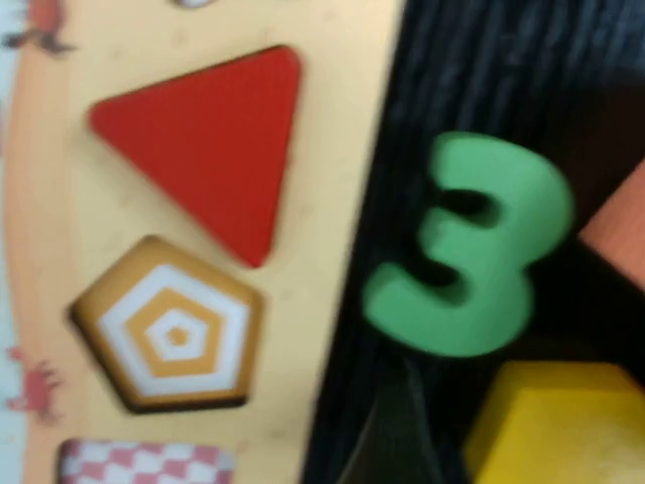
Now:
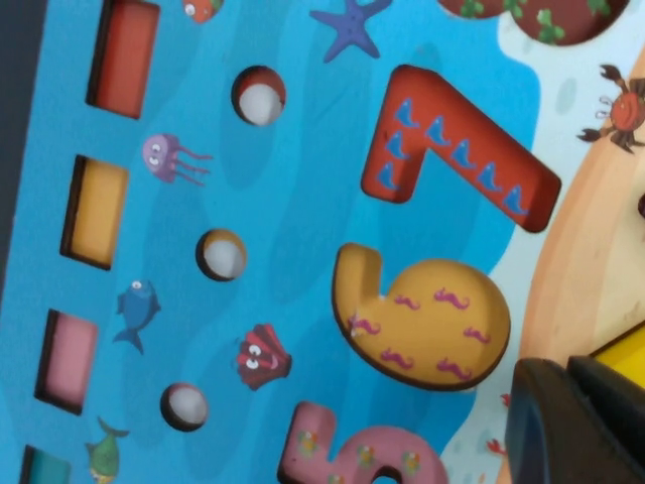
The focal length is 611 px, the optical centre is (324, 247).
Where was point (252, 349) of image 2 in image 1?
out of view
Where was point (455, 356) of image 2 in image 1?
out of view
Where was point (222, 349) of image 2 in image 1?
out of view
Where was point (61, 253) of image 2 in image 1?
out of view
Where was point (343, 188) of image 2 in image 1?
out of view
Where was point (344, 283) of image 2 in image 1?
out of view
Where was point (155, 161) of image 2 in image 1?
out of view
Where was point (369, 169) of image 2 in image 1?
out of view
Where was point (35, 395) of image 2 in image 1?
out of view
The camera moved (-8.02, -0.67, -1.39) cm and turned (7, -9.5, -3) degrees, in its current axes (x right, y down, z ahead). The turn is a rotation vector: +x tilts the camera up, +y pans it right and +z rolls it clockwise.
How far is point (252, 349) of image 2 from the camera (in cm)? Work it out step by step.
Same point in image 1: out of view, so can't triangulate
Depth ≈ 13.8 cm
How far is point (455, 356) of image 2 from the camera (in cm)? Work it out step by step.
Same point in image 1: out of view, so can't triangulate
Depth ≈ 13.0 cm
